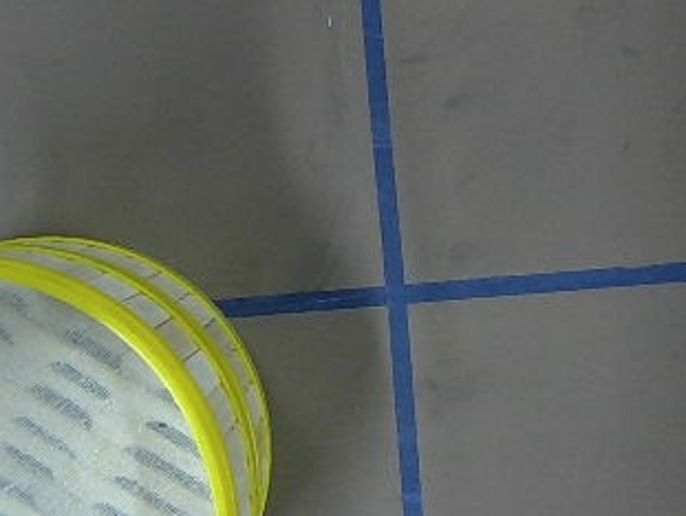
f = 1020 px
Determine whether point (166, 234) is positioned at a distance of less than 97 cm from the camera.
Yes.
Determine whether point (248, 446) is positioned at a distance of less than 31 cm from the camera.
No.
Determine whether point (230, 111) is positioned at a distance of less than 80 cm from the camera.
Yes.
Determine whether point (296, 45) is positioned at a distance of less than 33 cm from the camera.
No.
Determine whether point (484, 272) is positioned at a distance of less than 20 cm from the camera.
No.
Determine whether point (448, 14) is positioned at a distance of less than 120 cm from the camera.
Yes.
